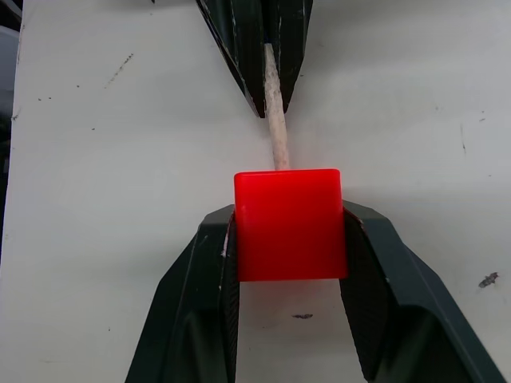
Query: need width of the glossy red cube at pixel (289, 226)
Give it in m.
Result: I'd estimate 0.028 m.
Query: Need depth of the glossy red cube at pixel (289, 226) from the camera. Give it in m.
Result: Maybe 0.080 m.
